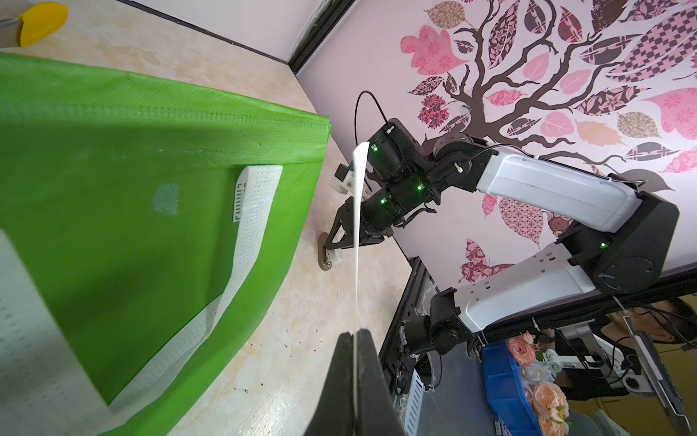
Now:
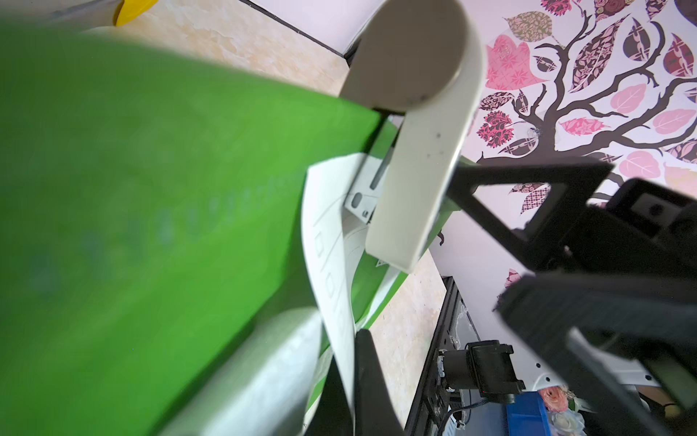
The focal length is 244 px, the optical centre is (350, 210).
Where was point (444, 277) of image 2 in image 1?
[411, 258]
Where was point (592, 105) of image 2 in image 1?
[509, 77]
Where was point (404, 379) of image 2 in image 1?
hidden
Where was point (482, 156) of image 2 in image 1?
[426, 138]
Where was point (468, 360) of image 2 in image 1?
[425, 325]
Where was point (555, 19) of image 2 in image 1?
[466, 5]
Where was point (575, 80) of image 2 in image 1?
[492, 57]
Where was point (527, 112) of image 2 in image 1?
[457, 92]
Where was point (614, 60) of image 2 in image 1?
[519, 35]
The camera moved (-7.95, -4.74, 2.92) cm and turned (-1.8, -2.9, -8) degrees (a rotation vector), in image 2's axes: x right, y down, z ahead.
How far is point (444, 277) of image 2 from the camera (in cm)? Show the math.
Same point in image 1: (411, 258)
Lens distortion: small
Without the rotation = (411, 258) rotated by (1.8, 2.9, 8) degrees = (417, 260)
Disparity in x = 417 - 444 = -27 px
Pixels from centre = 417 - 350 = 67 px
Depth = (focal length * move right - pixels from centre * move ahead) / disparity = (244 * (-7.95) - 67 * 2.92) / (-27) = (-1939.8 - 195.64) / (-27) = -2135.44 / (-27) = 79.1 cm
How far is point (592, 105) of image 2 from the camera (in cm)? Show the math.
Same point in image 1: (509, 77)
Lens distortion: small, but non-square pixels can throw off triangulation
Estimated depth ≈ 54.9 cm
